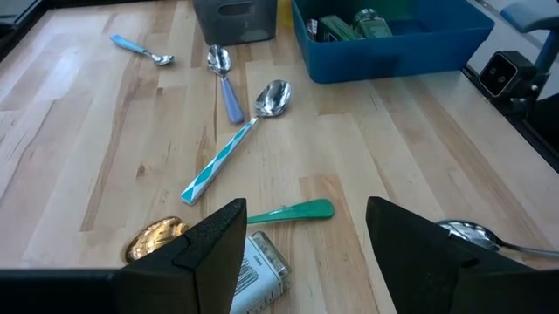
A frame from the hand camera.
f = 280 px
To line the gripper up with the metal spoon near (x=272, y=100), it needs to move 1 inch left.
Getting the TCP in line with the green-handled spoon near (x=313, y=209) takes 1 inch right and 3 inches down.
Along the camera's viewing axis, the green-handled spoon near (x=313, y=209) is 11 inches out.
In the pointing direction, the distance still to close between the jaws and the metal spoon near (x=272, y=100) is 11 inches.
